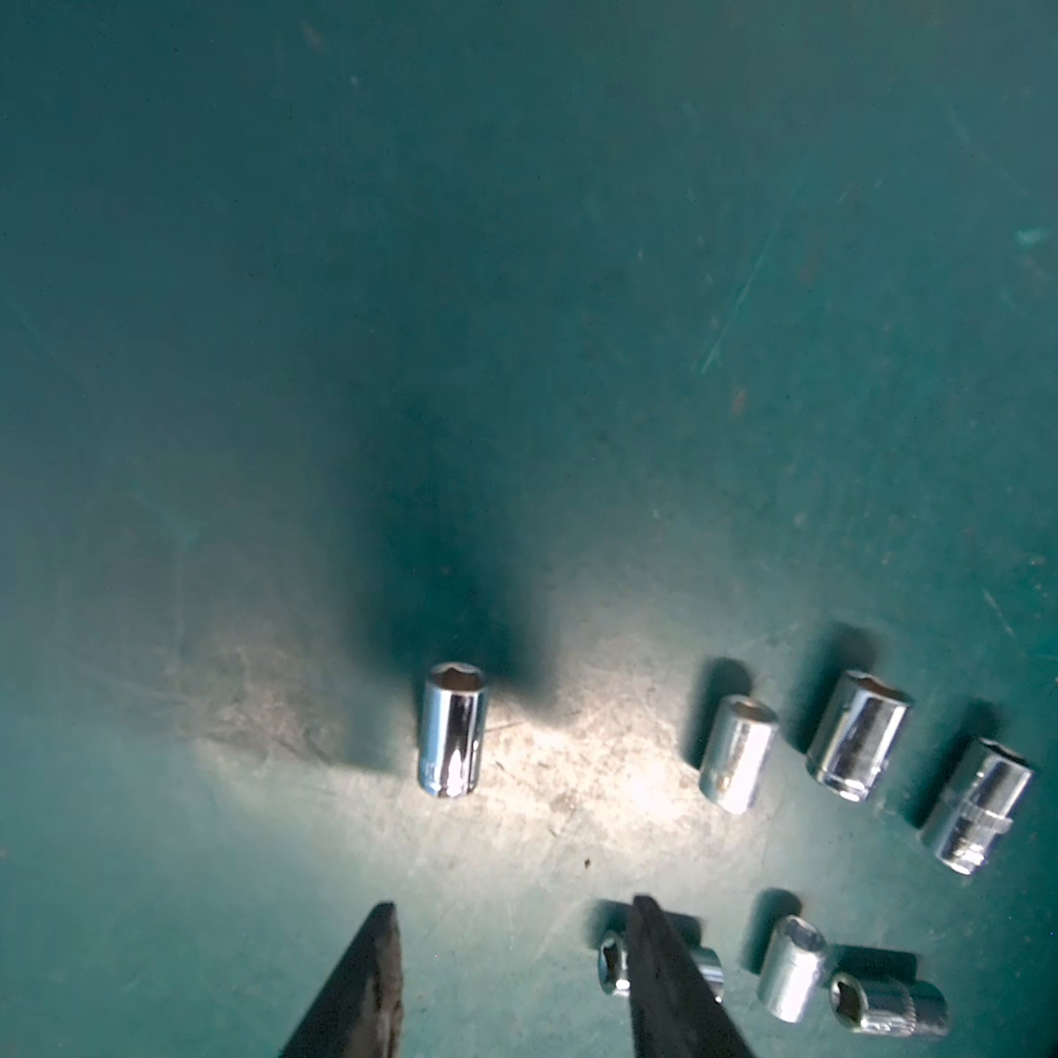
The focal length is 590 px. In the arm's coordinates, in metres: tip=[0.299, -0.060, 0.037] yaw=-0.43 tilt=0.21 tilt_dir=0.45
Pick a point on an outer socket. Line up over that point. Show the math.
Outer socket: pixel (456, 689)
Spot straight below the gripper: (501, 781)
Gap right in the image ≈ -0.008 m
Gap up in the image ≈ 0.025 m
Image right, in the arm's axes = (cos(yaw), sin(yaw)) = (cos(-0.43), sin(-0.43)) = (0.909, -0.417)
Image up, in the arm's axes = (-sin(yaw), cos(yaw)) = (0.417, 0.909)
Move = gap right × image right + gap up × image up = -0.008 × (0.909, -0.417) + 0.025 × (0.417, 0.909) = (0.003, 0.026) m
New position = tip + move = (0.299, -0.060) + (0.003, 0.026) = (0.302, -0.034) m
Distance to move = √(0.003² + 0.026²) = 0.026 m
Lined up to begin with (within 0.02 m)? 0.026 ≥ 0.02, so no
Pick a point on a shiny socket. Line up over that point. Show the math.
Shiny socket: pixel (967, 824)
Spot straight below the gripper: (501, 781)
Gap right in the image ≈ 0.098 m
Gap up in the image ≈ -0.013 m
Image right, in the arm's axes = (cos(yaw), sin(yaw)) = (cos(-0.43), sin(-0.43)) = (0.909, -0.417)
Image up, in the arm's axes = (-sin(yaw), cos(yaw)) = (0.417, 0.909)
Move = gap right × image right + gap up × image up = 0.098 × (0.909, -0.417) + (-0.013) × (0.417, 0.909) = (0.084, -0.053) m
New position = tip + move = (0.299, -0.060) + (0.084, -0.053) = (0.383, -0.113) m
Distance to move = √(0.084² + (-0.053)²) = 0.099 m
Lined up to begin with (within 0.02 m)? 0.099 ≥ 0.02, so no
